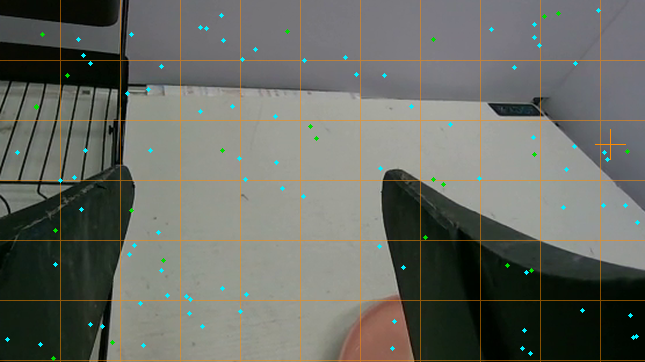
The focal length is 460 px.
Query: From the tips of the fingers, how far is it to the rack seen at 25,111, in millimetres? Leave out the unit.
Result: 442
